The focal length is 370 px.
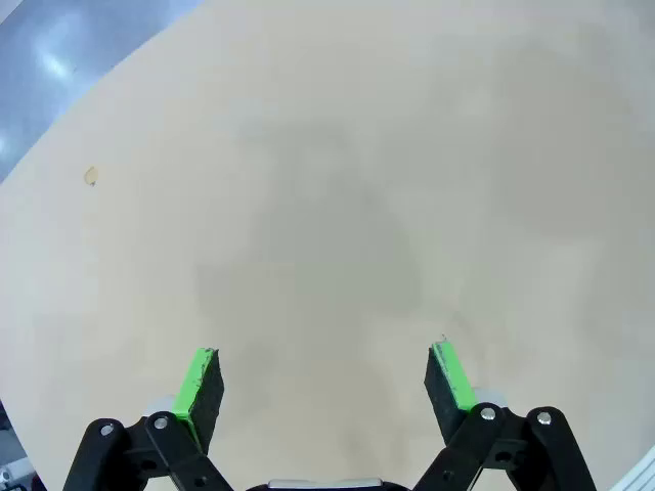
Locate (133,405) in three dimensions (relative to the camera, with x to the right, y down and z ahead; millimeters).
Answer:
(-159, 127, 258)

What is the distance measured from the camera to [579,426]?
22.1 centimetres

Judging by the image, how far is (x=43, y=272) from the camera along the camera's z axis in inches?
11.15

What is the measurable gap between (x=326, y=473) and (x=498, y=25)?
1.311 ft

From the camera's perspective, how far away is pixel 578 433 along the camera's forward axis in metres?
0.220

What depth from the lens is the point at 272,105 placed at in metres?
0.276

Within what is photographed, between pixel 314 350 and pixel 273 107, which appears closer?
pixel 314 350

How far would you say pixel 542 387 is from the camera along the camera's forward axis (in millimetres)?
230

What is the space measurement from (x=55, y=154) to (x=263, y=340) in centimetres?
28.5

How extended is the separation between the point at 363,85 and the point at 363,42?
0.147 ft

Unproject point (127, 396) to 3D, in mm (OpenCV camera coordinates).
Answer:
(-164, 120, 260)

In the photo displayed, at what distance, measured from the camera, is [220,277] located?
26.3cm

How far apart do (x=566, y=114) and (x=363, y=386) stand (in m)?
0.272

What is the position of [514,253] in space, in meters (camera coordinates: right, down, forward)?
(0.135, 0.001, 0.244)

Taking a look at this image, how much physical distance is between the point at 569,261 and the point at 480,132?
0.392 ft

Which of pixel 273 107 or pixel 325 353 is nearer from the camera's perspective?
pixel 325 353

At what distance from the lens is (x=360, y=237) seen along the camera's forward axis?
257 mm

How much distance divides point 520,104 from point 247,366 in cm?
29.3

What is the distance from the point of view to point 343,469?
0.780 feet

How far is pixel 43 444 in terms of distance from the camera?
264 mm
